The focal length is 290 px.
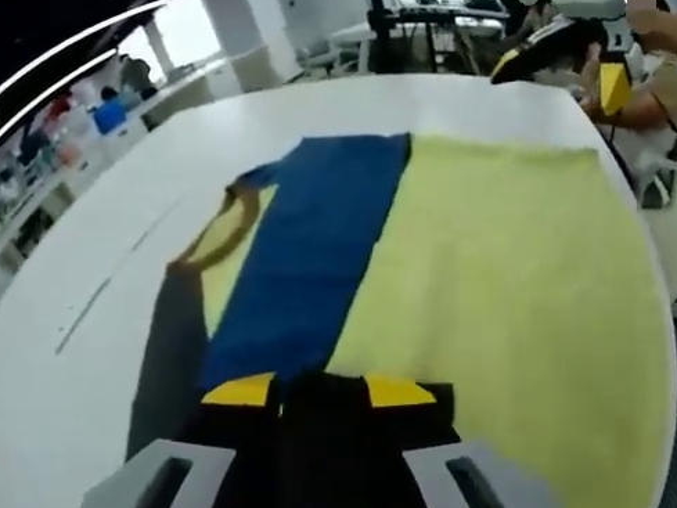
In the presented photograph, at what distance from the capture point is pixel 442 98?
0.40 metres

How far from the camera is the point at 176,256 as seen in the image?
0.28m

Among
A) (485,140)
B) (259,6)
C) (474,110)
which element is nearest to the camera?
(485,140)

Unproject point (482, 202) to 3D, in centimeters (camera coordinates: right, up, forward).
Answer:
(12.4, 4.3, 22.8)

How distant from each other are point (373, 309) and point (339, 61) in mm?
2627

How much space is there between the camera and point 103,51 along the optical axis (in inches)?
128.96

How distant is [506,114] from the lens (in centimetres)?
33.1

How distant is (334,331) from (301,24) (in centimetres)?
475.5

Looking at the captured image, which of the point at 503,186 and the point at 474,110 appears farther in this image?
the point at 474,110

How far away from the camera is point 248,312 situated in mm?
202

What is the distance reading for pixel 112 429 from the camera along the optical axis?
150 mm

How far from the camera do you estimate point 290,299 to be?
7.95 inches

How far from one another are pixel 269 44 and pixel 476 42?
2915mm

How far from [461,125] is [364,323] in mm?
290

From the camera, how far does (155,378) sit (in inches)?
6.96

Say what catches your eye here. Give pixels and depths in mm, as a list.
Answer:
- template [512, 301]: 166 mm
- blue garment [313, 244]: 233 mm

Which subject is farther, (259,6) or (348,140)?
(259,6)

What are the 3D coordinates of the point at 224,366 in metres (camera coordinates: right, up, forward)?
(-0.074, -0.074, 0.174)
